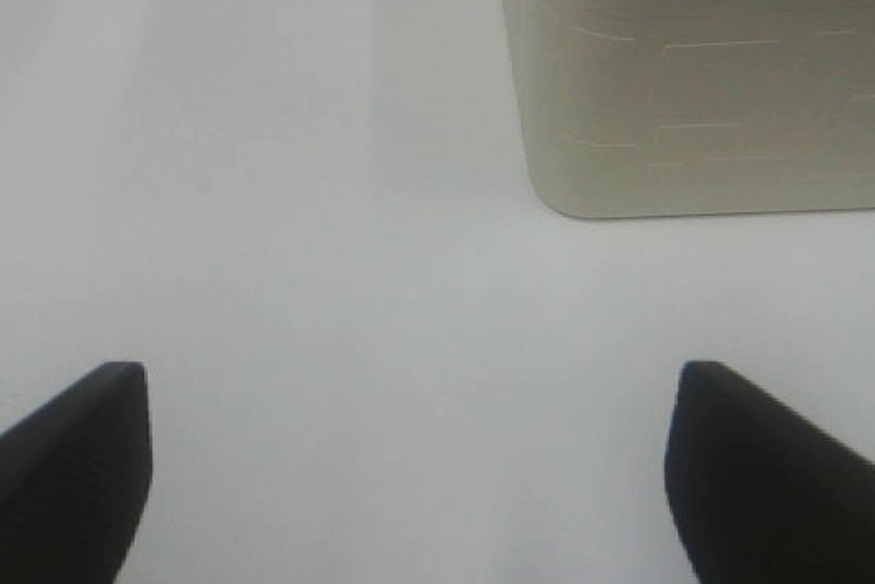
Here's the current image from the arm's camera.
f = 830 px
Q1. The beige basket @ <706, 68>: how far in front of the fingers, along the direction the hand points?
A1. ~26.2cm

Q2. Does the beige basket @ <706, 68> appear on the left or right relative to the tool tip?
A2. right

